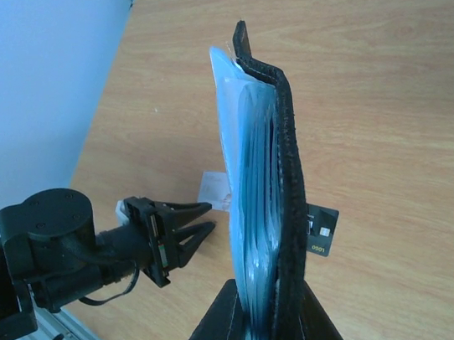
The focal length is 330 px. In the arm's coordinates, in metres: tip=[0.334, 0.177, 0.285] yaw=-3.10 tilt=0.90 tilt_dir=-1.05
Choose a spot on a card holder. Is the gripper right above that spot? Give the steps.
Card holder: at (267, 190)
Going straight down, the gripper lands at: (408, 289)
Offset right in the picture ≈ 0.014 m, ignoring height (the point only appears left of the landing spot because of the viewpoint)
Offset up in the picture ≈ 0.024 m
Picture right, in the arm's axes = (cos(yaw), sin(yaw)) = (cos(-3.10), sin(-3.10)) = (-0.999, -0.042)
Picture up, in the arm's axes = (-sin(yaw), cos(yaw)) = (0.042, -0.999)
Move = offset right * picture right + offset up * picture up = 0.014 * (-0.999, -0.042) + 0.024 * (0.042, -0.999) = (-0.013, -0.025) m
New position = tip + move = (0.334, 0.177) + (-0.013, -0.025) = (0.321, 0.152) m
Length of the move = sqrt((-0.013)^2 + (-0.025)^2) = 0.028 m
Lined up (within 0.02 m)? 0.028 >= 0.02, so no
